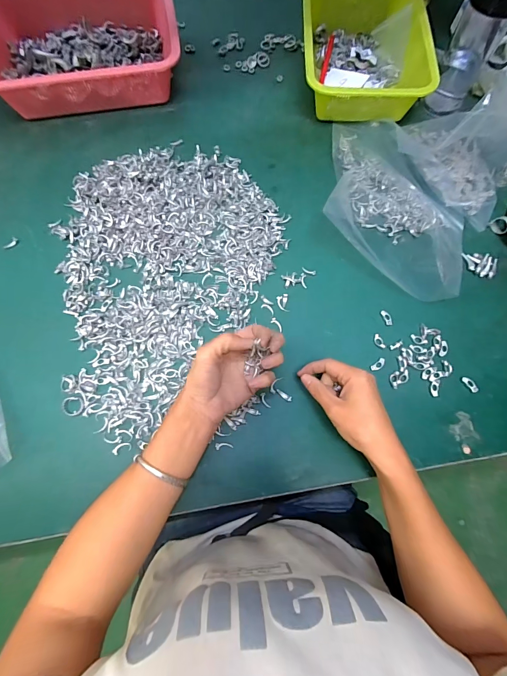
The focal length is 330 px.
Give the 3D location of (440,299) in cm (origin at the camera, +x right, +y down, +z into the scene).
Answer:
(24.3, -5.0, 44.0)

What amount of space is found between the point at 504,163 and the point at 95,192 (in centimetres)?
59.1

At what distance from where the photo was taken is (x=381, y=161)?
528mm

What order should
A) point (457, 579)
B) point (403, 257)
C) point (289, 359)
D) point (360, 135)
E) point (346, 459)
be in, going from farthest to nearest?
1. point (360, 135)
2. point (403, 257)
3. point (289, 359)
4. point (346, 459)
5. point (457, 579)

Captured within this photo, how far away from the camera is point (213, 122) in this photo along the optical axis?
1.803ft

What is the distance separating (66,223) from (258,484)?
17.45 inches

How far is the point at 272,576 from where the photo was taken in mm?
251

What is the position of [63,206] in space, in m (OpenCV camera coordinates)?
(-0.282, -0.195, 0.487)

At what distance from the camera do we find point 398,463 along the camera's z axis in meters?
0.32

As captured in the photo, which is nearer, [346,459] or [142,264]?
[346,459]

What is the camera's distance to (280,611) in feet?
0.70

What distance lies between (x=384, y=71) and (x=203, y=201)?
40.7 centimetres

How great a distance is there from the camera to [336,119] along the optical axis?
54.5cm

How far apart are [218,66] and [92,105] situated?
23.6cm

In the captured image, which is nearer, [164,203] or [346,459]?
[346,459]

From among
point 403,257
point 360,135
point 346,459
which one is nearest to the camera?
point 346,459

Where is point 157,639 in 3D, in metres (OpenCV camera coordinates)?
(-0.059, 0.183, 0.205)

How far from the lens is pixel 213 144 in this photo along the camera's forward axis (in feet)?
1.76

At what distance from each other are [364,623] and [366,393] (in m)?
0.18

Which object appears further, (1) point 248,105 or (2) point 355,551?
(1) point 248,105

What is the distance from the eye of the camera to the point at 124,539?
11.97 inches

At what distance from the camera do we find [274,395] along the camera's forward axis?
0.41m

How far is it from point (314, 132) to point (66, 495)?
0.64 meters
